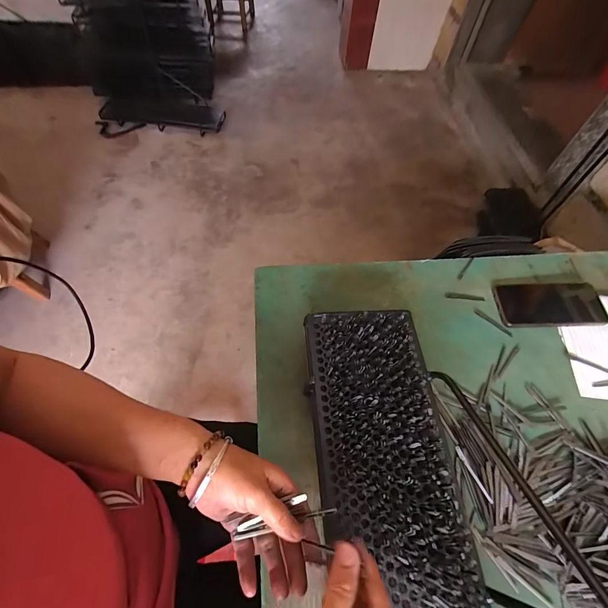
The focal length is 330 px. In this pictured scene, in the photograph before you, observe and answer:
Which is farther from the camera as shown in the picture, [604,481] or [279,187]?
[279,187]

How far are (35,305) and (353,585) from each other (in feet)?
4.608

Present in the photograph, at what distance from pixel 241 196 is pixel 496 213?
1139 mm

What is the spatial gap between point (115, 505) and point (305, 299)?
34.4cm

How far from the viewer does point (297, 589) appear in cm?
28.5

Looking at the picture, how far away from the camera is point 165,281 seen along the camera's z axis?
49.76 inches

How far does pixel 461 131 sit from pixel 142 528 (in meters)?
1.946

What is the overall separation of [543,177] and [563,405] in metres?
1.202

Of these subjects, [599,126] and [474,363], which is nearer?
[474,363]

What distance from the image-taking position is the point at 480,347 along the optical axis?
50.5 cm

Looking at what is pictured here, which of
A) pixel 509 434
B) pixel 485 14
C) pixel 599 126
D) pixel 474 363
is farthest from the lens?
pixel 485 14

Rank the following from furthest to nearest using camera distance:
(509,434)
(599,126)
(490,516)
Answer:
1. (599,126)
2. (509,434)
3. (490,516)

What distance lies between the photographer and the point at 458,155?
1.618 meters

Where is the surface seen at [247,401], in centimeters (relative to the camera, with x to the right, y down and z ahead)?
(-17.7, 30.5, 103.7)

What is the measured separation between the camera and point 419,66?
2.216 metres

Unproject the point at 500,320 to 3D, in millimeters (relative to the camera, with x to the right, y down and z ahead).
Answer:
(316, 27, 530)

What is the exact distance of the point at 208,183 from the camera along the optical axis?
5.003ft

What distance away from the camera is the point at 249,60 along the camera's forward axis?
2.239 m

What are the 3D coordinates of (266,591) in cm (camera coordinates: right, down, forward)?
(-3.9, 30.2, 34.7)

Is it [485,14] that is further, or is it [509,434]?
[485,14]

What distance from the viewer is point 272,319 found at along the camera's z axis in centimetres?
50.2

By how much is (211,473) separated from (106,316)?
1124 mm

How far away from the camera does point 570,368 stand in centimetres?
49.7
